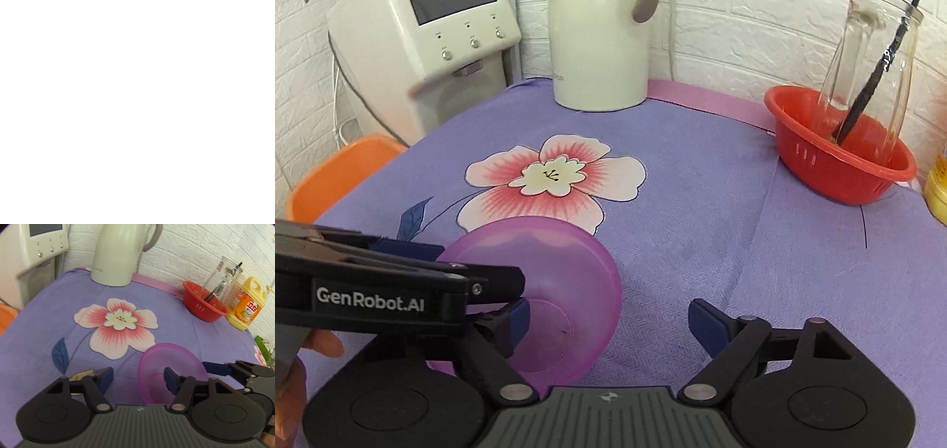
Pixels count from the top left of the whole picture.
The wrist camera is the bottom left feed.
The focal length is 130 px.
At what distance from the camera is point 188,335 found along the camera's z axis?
0.28m

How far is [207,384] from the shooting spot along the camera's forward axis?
84 mm

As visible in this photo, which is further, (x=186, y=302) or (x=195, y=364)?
(x=186, y=302)

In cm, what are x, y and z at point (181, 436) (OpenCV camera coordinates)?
(1.6, 4.0, 4.0)

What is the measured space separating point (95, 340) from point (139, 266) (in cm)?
35.2

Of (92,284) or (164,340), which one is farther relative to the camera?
(92,284)

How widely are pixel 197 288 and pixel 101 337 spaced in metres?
0.38

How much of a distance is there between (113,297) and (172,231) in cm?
31.3

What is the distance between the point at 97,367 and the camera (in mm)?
164

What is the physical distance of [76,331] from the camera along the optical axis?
0.631ft

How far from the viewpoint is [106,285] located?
32.8 cm

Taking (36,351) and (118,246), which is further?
(118,246)

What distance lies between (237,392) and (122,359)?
155 mm

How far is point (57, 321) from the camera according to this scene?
0.19 metres

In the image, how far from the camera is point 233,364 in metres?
0.16

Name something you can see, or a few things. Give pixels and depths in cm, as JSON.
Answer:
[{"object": "translucent purple bowl", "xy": [171, 359], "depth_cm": 17.9}, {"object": "yellow detergent bottle", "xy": [245, 306], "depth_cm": 38.1}]

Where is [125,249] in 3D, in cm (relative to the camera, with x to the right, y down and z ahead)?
(-4.2, -22.3, 26.4)

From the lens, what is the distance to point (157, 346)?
0.17 meters
